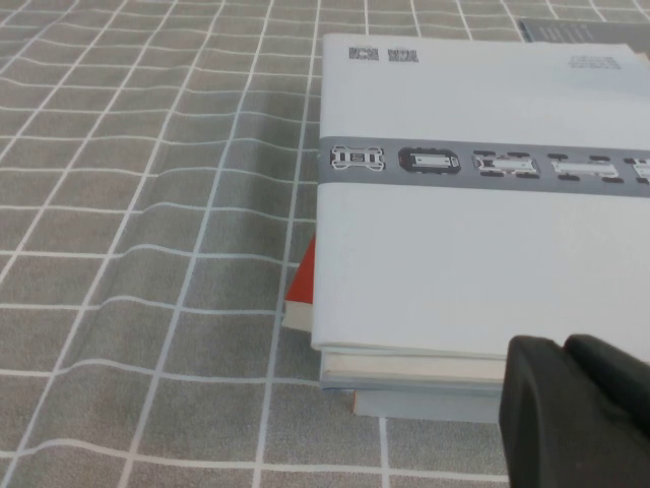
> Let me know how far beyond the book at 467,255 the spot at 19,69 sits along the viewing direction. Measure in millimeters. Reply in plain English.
Close to 275 mm.
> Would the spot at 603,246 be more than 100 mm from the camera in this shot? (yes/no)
yes
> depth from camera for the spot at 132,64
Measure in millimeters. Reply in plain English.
It's roughly 552 mm from the lens.
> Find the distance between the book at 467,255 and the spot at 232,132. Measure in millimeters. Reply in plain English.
Roughly 246 mm.
